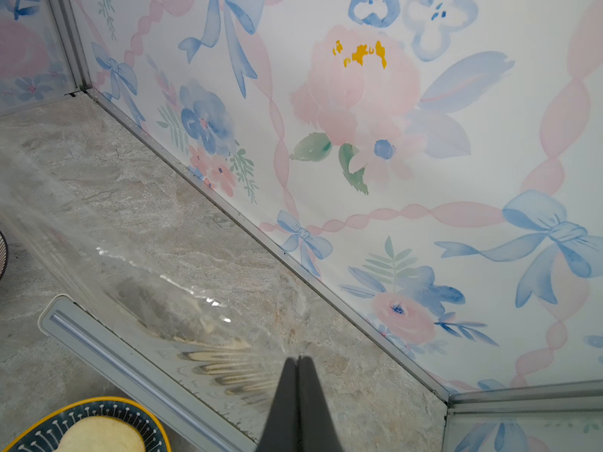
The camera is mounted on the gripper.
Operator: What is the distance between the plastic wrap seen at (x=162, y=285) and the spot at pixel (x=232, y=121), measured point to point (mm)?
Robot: 323 mm
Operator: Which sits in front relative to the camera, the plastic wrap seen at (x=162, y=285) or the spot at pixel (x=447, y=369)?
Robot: the plastic wrap seen at (x=162, y=285)
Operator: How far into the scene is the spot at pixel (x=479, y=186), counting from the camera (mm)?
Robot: 348 mm
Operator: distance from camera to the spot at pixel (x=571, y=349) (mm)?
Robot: 406 mm
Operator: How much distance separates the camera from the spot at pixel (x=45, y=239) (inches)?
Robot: 17.7 in
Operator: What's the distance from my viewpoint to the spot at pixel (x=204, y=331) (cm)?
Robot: 46.8 cm
